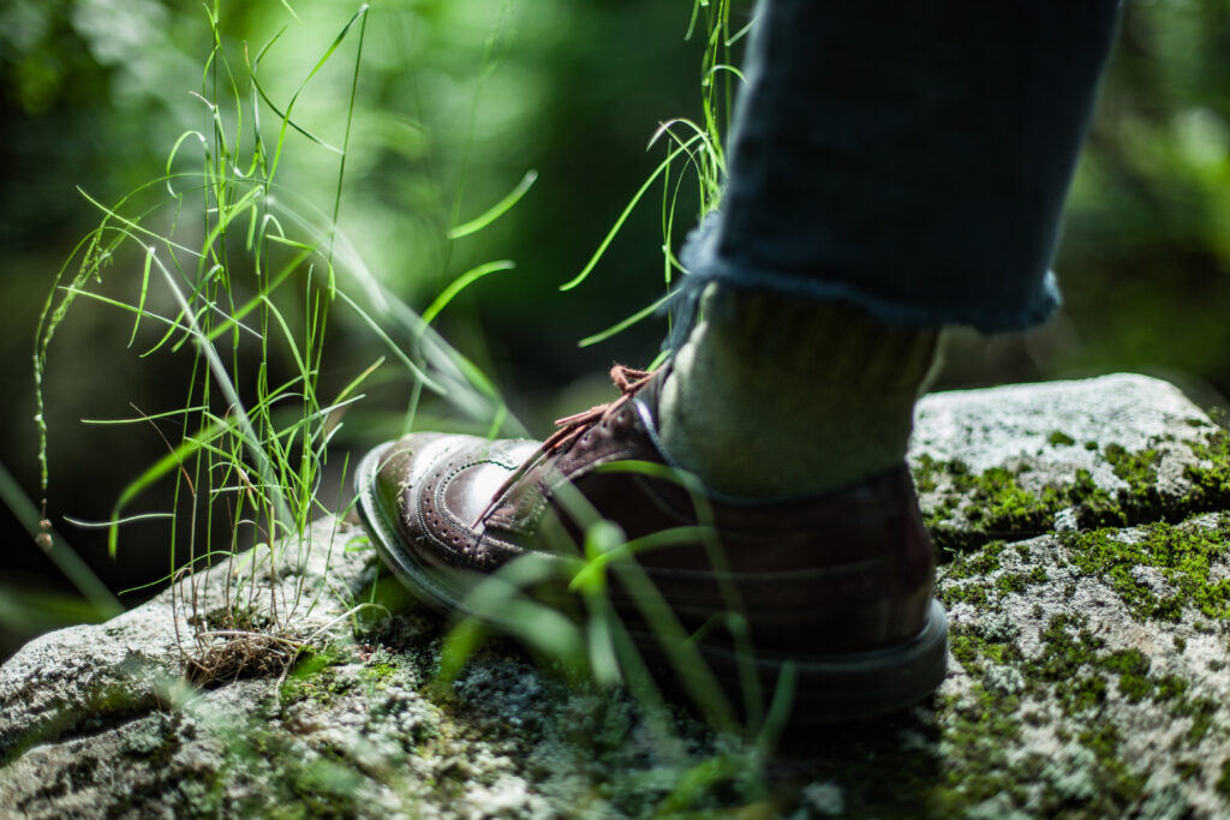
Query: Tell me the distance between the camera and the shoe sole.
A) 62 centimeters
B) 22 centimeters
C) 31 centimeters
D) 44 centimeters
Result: D)
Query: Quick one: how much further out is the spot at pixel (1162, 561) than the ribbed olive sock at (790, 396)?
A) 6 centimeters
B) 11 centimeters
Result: B)
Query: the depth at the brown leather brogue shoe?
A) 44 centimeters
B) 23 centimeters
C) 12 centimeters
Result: A)
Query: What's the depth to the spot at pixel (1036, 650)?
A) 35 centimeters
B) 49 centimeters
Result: B)
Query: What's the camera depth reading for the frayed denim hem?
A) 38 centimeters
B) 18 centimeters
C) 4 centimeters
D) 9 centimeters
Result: A)
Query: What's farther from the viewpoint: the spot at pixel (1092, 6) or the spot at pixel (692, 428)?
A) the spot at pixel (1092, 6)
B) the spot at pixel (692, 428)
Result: B)
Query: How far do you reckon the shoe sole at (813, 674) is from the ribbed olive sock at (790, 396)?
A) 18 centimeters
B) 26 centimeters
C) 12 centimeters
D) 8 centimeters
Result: C)
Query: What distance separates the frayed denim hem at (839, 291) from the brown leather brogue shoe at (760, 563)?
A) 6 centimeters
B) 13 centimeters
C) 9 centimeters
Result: B)
